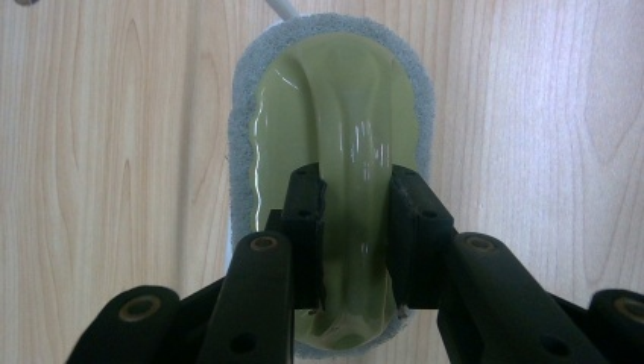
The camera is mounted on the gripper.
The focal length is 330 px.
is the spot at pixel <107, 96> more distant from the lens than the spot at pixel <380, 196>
Yes.
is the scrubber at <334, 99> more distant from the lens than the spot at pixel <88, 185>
No.
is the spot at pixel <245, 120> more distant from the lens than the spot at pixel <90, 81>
No.
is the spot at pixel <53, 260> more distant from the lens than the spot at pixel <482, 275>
Yes.
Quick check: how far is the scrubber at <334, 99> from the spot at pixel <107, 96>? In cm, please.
It comes to 21.3 centimeters.
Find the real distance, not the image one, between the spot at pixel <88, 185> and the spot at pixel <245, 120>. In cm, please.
That's roughly 19.0 centimeters.
